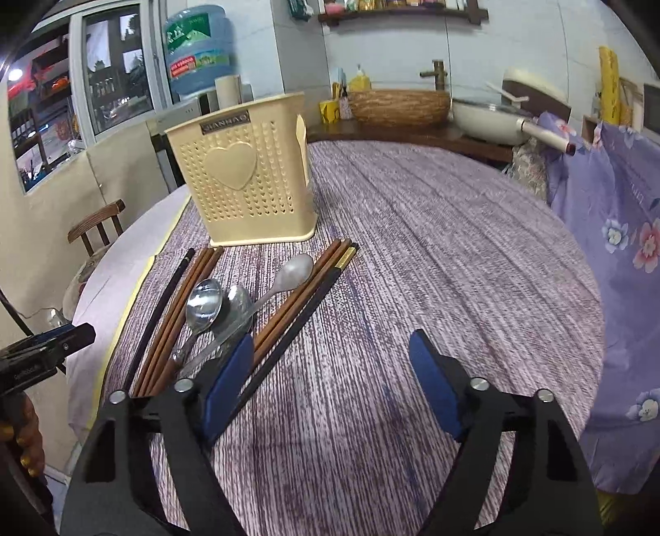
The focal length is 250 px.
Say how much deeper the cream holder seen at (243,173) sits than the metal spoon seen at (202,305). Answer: approx. 0.04 metres
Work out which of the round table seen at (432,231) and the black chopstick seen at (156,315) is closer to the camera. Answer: the black chopstick
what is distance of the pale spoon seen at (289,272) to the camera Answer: approx. 0.21 metres
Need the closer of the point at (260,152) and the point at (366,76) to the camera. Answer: the point at (260,152)
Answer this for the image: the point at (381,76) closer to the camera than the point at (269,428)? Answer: no
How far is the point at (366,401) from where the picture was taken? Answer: approx. 0.14 metres
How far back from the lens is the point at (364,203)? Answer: approx. 0.33 metres
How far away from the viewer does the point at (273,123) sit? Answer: approx. 0.19 metres
